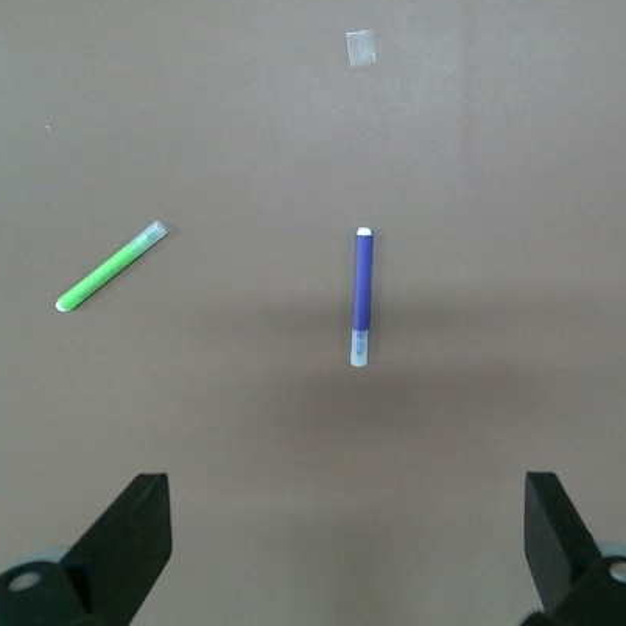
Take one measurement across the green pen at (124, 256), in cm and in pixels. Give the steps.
Physical size ≈ 13.1 cm
Edge pixels: (59, 308), (163, 226)
Size in pixels = √((163 − 59)² + (308 − 226)²) = 132 px
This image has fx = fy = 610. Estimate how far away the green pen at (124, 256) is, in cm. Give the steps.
Depth = focal length × physical size / size in pixels = 610 × 13.1 / 132 = 60.5 cm
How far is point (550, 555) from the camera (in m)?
0.13
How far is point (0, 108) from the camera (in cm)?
56.2
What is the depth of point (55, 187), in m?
0.57
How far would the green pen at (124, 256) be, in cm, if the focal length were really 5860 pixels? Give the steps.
Depth = focal length × physical size / size in pixels = 5860 × 13.1 / 132 = 581.6 cm
